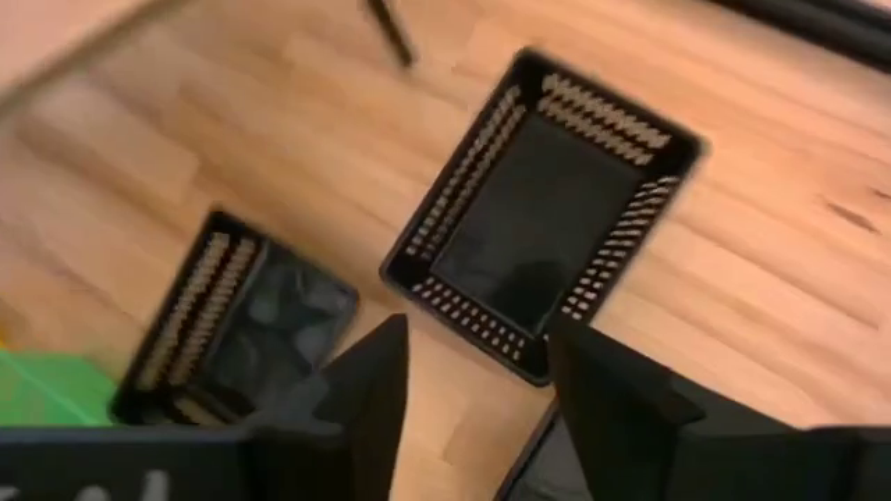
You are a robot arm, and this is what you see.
1. you're the gripper. is the green basket @ (x=57, y=391) less than 7 in from your fingertips?
No
2. lateral delta fingertips to the black basket @ (x=515, y=249)
[inches]
Right 1.5 in
3. Along the line the hand is pointing, how far ahead of the fingertips does the black basket @ (x=515, y=249) lie? [inches]
7.2 in
